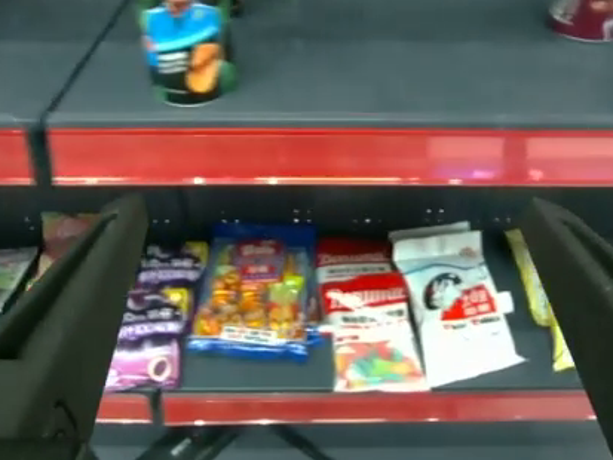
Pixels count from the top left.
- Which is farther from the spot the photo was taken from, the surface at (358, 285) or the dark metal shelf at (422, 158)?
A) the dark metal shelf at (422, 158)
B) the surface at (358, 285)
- B
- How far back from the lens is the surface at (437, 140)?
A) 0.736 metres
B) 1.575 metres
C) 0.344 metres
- C
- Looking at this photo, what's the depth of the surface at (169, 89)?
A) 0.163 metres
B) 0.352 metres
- B
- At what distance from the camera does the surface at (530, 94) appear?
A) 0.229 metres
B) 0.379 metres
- B
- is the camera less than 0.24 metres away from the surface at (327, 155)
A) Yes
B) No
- B
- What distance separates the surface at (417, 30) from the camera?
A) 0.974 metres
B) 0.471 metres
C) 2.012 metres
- B
